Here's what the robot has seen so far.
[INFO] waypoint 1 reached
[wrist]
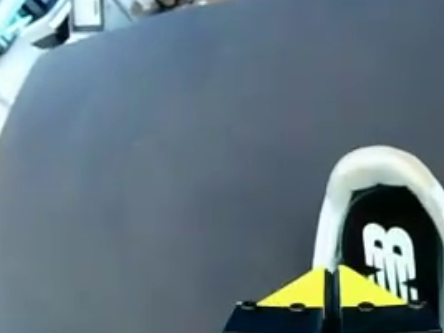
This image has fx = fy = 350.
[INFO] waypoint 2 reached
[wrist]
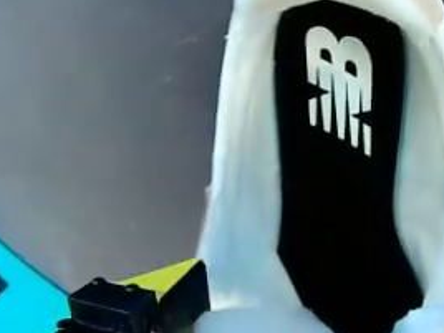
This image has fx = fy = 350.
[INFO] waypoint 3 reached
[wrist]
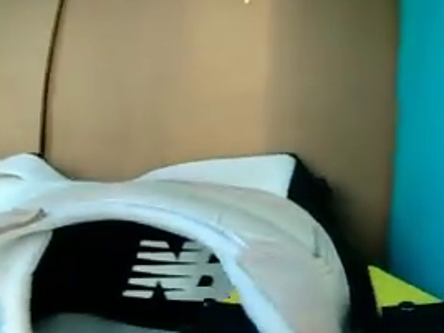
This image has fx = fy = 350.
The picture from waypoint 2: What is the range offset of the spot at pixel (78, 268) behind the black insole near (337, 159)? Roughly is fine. Roughly 7 inches.
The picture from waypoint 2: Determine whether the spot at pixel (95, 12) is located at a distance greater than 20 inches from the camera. No.
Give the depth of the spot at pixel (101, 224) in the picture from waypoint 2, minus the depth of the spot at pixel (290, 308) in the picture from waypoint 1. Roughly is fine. 8 inches.
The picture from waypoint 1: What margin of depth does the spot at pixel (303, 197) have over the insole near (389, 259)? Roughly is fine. Roughly 5 inches.
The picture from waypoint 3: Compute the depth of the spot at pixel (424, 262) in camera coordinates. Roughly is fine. Roughly 5 inches.
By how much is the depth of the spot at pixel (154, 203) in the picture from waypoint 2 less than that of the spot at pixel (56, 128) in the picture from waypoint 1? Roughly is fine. 13 inches.
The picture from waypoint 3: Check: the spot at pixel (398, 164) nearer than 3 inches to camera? No.
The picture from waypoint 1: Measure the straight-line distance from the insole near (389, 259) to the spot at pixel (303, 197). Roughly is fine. Roughly 5 inches.
